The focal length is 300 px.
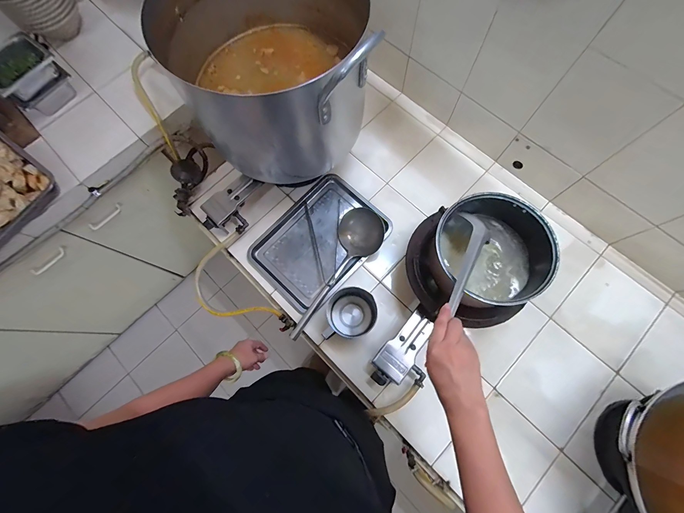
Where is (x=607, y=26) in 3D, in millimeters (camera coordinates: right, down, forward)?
(483, -418, 538)

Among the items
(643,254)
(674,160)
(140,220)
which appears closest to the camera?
(674,160)

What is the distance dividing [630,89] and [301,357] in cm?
143.5

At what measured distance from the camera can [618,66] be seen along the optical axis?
0.570 m

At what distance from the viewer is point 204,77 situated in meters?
0.726

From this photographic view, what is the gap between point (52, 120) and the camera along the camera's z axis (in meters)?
0.913

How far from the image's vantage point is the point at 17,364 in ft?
3.695

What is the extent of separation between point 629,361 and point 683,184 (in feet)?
1.543

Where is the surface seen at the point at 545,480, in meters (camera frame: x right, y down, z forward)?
(0.482, 0.531, 0.702)

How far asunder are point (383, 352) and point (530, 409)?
1.315 feet

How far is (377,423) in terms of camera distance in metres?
0.784

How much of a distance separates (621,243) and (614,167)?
0.796 ft

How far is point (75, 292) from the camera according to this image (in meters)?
1.130

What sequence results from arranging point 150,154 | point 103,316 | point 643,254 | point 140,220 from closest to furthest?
point 643,254 → point 150,154 → point 140,220 → point 103,316

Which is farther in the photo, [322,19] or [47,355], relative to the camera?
[47,355]

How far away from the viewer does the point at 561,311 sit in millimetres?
805

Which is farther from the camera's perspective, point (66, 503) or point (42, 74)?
point (42, 74)

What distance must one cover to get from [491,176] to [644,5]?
0.465 meters

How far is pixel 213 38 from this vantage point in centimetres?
71.6

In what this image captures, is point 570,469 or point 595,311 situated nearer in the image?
point 570,469

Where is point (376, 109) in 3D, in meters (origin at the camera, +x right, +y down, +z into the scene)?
(0.115, -0.497, 1.000)

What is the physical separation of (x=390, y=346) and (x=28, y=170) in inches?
43.61

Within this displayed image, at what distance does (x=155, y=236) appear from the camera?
1.221 metres
